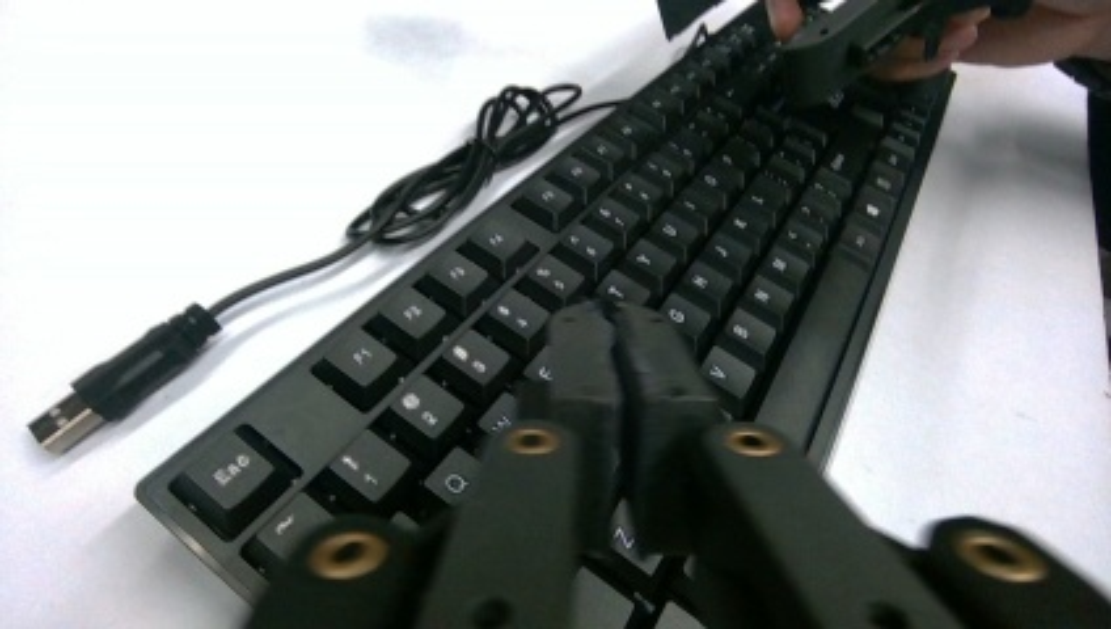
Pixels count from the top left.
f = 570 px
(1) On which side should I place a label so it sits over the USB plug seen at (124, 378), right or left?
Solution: Left.
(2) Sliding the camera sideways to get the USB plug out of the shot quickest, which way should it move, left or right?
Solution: Right.
